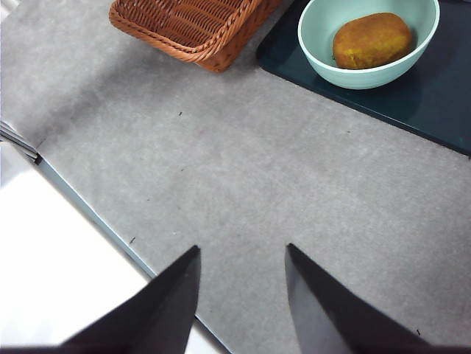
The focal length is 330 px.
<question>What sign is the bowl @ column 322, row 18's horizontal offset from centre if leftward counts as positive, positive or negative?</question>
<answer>negative</answer>
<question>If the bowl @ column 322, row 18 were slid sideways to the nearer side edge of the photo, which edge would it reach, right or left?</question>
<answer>right</answer>
